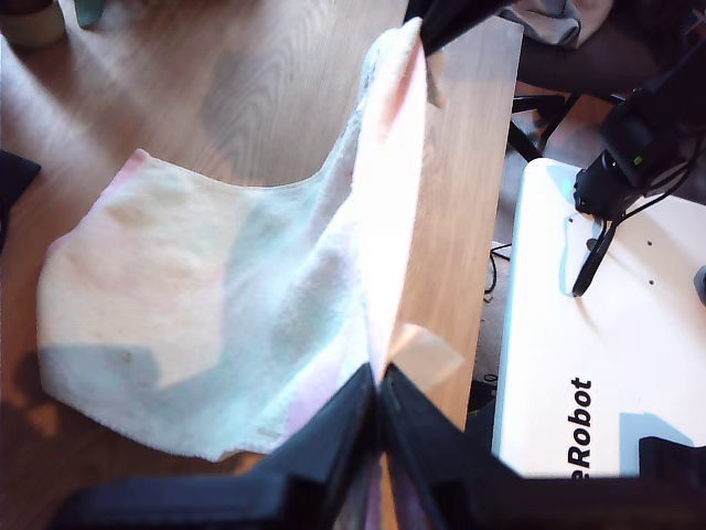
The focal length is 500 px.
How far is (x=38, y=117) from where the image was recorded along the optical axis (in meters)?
0.494

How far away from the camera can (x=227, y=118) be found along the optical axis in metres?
0.534

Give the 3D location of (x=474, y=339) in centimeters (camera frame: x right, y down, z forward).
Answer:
(10.8, 6.5, 47.2)

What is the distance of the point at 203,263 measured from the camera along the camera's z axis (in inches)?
17.99

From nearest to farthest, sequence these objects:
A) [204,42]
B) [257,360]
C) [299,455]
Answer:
[299,455]
[257,360]
[204,42]

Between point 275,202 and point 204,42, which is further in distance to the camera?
point 204,42

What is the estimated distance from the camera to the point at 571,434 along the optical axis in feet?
1.461

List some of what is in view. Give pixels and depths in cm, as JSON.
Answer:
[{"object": "tea towel", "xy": [222, 320], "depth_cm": 43.6}, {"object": "desk", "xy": [222, 77], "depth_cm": 55.7}]

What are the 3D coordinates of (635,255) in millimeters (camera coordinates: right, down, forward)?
(301, -17, 548)

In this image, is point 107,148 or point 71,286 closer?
point 71,286

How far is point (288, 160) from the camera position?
0.524 metres

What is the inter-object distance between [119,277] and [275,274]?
133mm

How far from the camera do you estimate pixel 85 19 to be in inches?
21.86

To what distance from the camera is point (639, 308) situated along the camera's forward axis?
1.698 ft

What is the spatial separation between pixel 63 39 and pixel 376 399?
606 millimetres

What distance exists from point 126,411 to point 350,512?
354mm

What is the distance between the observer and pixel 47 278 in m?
0.425

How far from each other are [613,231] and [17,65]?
2.118ft
